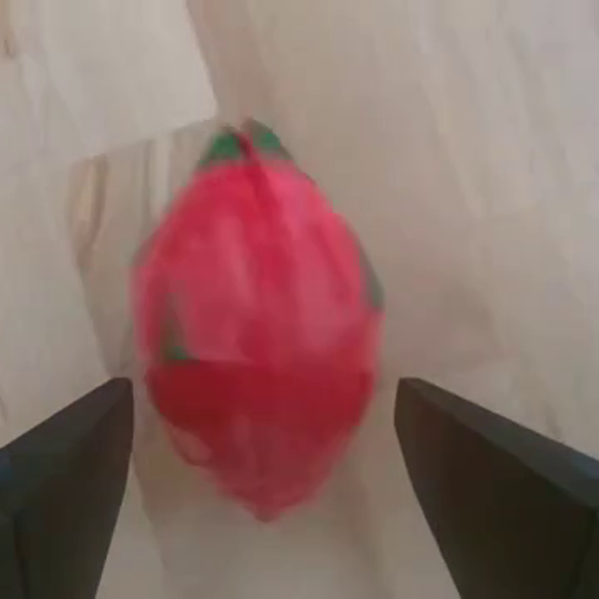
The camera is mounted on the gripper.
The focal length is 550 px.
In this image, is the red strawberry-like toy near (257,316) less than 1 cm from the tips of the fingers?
no

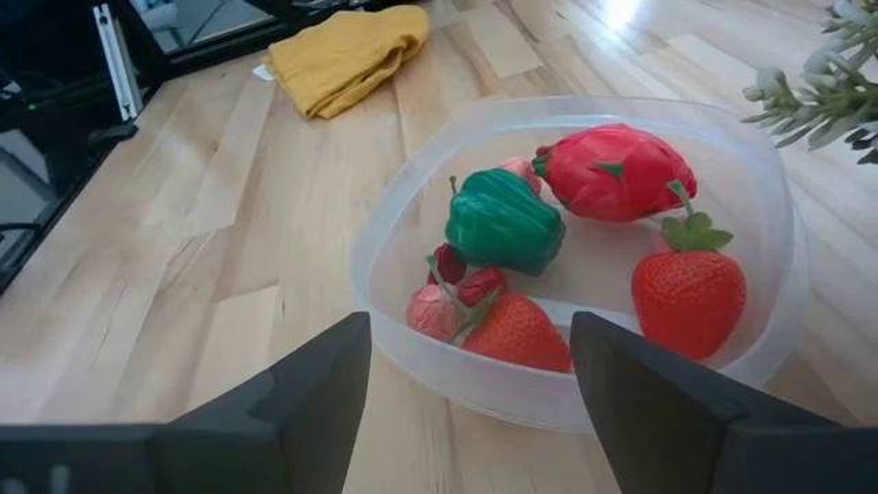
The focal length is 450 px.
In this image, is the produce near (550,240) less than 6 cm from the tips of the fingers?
no

